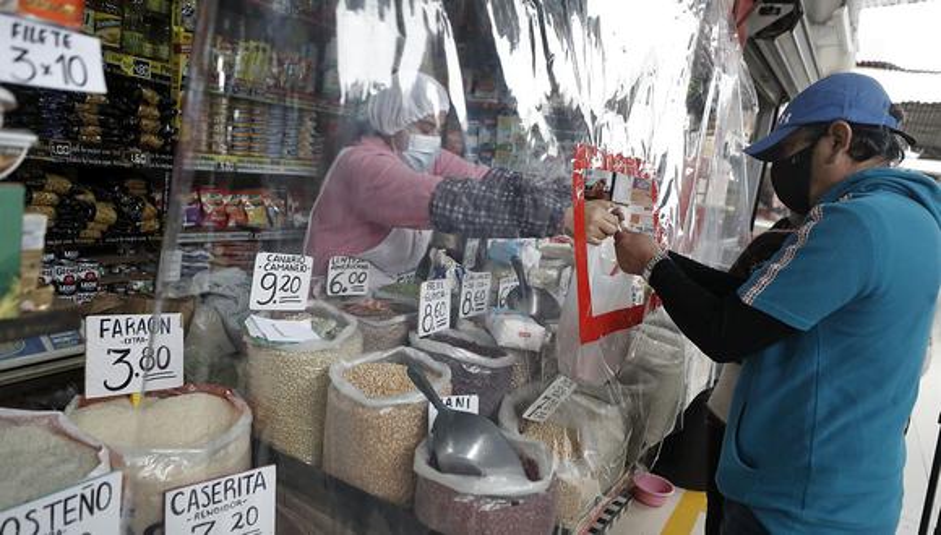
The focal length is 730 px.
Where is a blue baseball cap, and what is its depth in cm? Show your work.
Pixel: (831, 109)
Edge pixels: (745, 149), (888, 94)
Size in the image = √((888 − 745)² + (149 − 94)²) = 153 px
Physical size ≈ 27.5 cm
Distance = focal length × physical size ÷ size in the image = 730 × 27.5 ÷ 153 = 131.2 cm
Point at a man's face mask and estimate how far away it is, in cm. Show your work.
Pixel: (794, 179)
Edge pixels: (790, 208), (799, 151)
Size in the image = √((799 − 790)² + (208 − 151)²) = 58 px
Physical size ≈ 11.3 cm
Distance = focal length × physical size ÷ size in the image = 730 × 11.3 ÷ 58 = 142.2 cm
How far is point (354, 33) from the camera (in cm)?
91.0
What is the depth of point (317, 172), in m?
0.980
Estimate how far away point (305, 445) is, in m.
1.077
